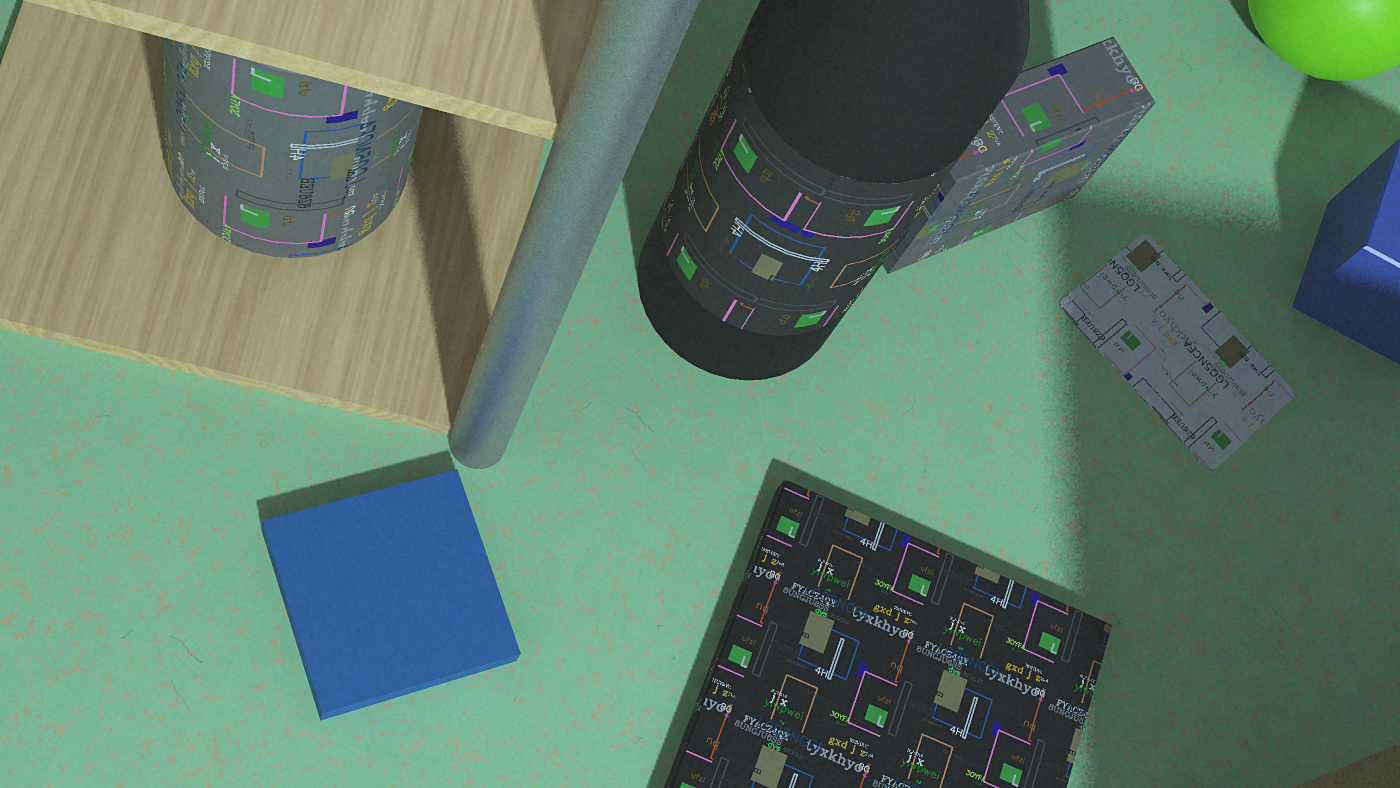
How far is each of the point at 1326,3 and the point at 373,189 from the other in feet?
1.26

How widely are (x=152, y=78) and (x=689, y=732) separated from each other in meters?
0.29

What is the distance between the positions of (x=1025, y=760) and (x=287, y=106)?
0.33m

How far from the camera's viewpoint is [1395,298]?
76.8 centimetres

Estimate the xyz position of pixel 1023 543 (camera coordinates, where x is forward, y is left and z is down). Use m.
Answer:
(0.731, -0.117, 0.054)

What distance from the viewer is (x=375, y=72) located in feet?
1.63

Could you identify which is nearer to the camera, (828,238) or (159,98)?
(828,238)

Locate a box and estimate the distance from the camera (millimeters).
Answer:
(1032, 149), 707 millimeters

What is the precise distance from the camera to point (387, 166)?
2.162 ft

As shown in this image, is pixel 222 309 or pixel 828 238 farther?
pixel 222 309

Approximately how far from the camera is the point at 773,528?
0.70 metres

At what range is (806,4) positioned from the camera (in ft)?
1.83

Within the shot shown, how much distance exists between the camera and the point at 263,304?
687mm

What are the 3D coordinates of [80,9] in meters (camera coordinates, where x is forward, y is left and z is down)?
(0.489, 0.150, -0.093)

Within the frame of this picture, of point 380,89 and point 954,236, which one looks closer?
point 380,89

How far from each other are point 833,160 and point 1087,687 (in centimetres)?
22.6

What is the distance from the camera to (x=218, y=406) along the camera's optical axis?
26.67 inches

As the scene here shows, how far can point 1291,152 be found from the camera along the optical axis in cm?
83.0
